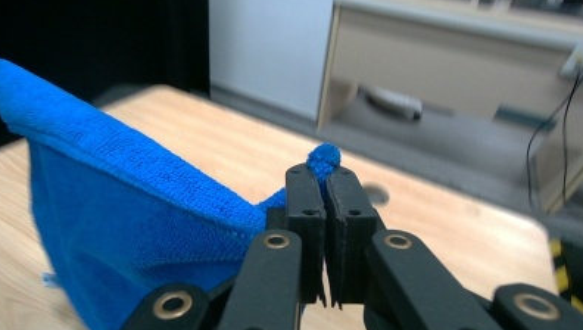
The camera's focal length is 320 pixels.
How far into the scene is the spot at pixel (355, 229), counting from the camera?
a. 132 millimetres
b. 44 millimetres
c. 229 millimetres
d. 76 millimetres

d

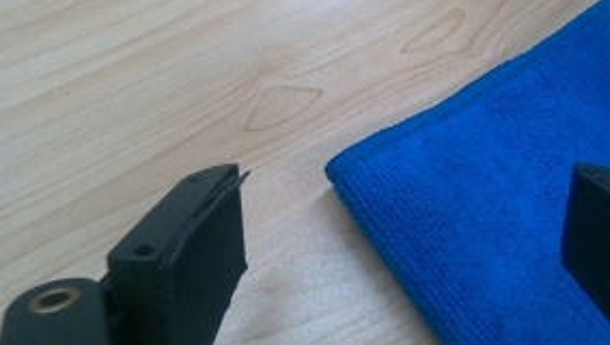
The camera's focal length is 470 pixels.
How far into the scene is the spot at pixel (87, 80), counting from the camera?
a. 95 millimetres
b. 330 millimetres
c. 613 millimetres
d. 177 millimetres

d

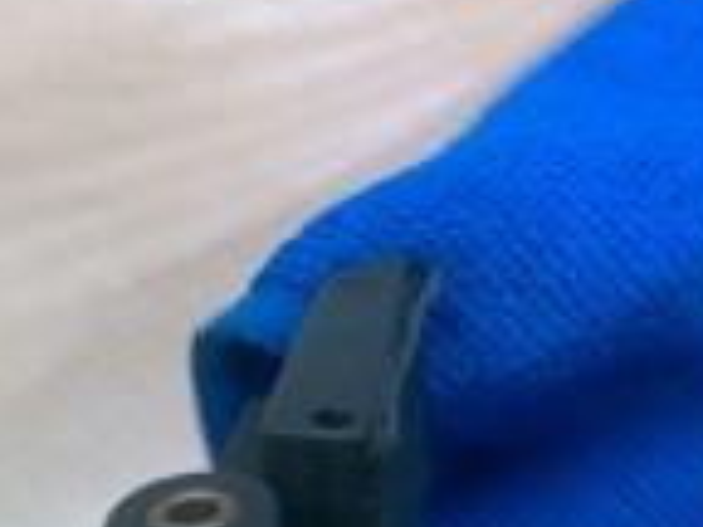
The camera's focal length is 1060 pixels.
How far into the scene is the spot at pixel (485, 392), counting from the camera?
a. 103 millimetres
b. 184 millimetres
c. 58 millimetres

a

